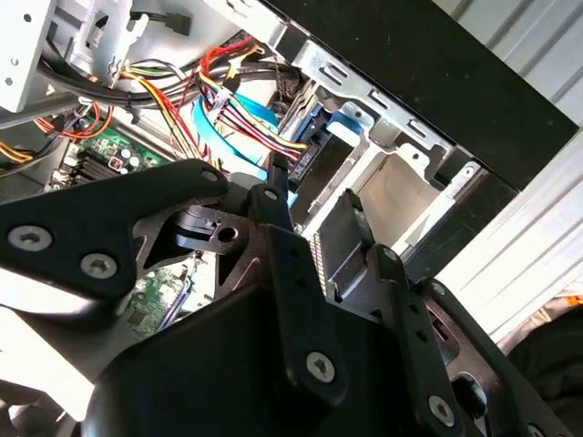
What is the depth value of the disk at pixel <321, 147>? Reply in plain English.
The camera sees the disk at pixel <321, 147> at a depth of 7.1in.
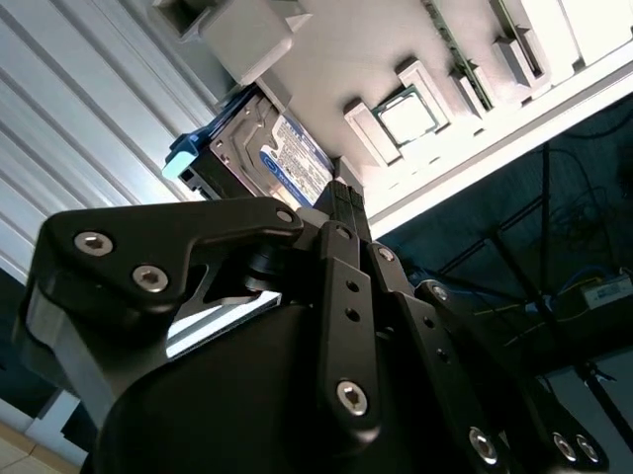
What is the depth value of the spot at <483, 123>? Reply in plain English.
The camera sees the spot at <483, 123> at a depth of 11.9in.
